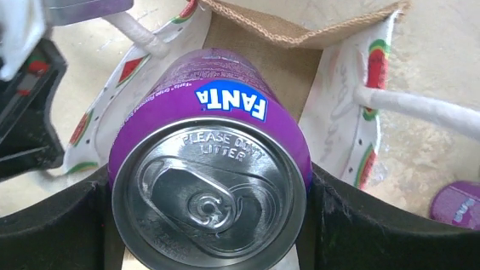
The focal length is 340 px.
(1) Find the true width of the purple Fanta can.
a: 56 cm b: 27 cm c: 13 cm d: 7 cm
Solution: d: 7 cm
